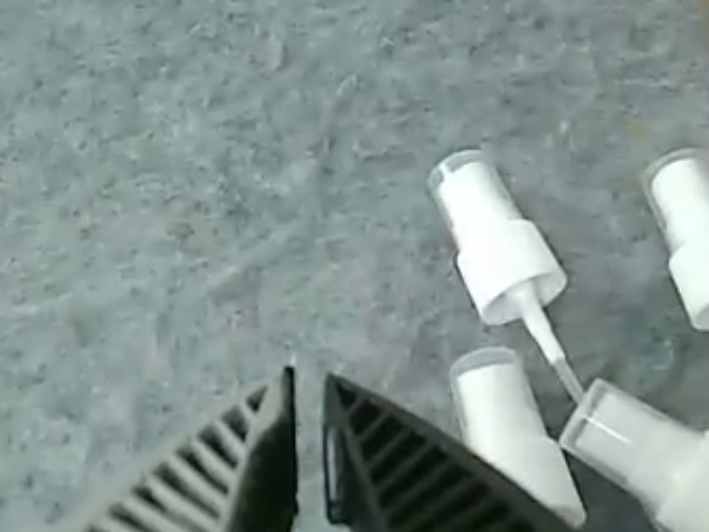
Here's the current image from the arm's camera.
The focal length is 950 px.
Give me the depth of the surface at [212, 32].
0.328 m
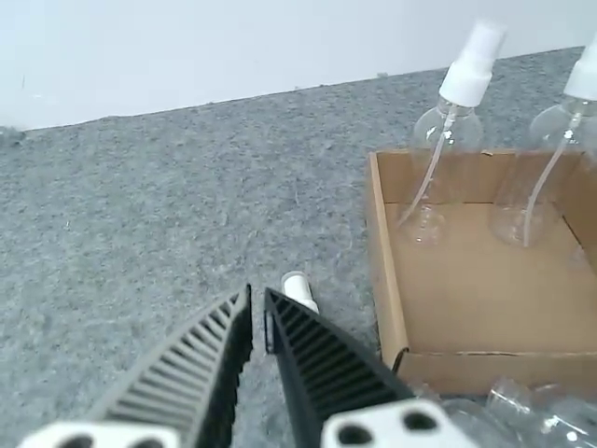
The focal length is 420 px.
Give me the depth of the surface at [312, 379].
0.092 m
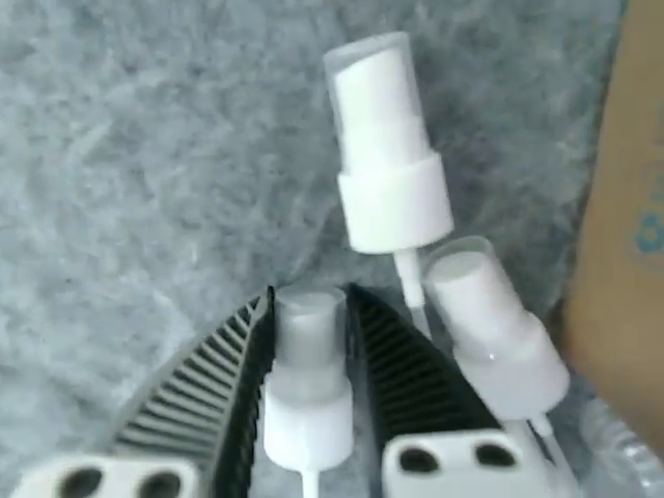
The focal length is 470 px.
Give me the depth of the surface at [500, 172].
0.112 m
